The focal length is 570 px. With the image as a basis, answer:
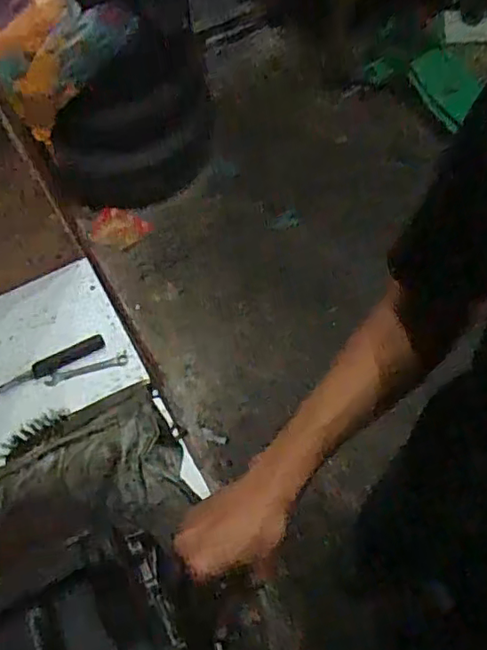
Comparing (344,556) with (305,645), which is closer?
(305,645)

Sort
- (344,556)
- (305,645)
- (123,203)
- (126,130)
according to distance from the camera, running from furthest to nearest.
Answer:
(123,203) → (126,130) → (344,556) → (305,645)

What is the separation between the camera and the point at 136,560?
49.7 centimetres

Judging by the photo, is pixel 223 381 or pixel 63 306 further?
pixel 223 381

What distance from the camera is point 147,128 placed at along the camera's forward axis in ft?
5.28

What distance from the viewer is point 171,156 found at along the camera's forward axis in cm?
173.3

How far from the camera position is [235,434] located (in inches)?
56.66

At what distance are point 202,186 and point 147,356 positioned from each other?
1.823 ft

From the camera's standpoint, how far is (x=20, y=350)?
841 mm

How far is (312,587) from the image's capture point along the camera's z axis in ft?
2.17

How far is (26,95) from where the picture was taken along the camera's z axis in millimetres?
1390

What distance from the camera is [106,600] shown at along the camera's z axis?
1.567 feet

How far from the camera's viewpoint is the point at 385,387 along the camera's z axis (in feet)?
1.54

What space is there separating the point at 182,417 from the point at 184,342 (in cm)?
22.6

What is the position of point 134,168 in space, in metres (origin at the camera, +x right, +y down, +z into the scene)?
(-0.312, -0.447, 1.679)

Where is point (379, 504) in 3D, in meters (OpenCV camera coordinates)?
(0.171, 0.227, 0.711)

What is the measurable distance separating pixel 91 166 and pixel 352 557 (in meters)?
1.34

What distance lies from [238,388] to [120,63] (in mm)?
849

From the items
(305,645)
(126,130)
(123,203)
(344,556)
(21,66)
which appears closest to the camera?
(305,645)

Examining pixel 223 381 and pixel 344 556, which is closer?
pixel 344 556

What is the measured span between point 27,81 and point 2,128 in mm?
740

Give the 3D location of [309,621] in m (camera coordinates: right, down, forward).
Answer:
(0.075, 0.336, 0.634)

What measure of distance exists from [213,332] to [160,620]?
1.17 meters
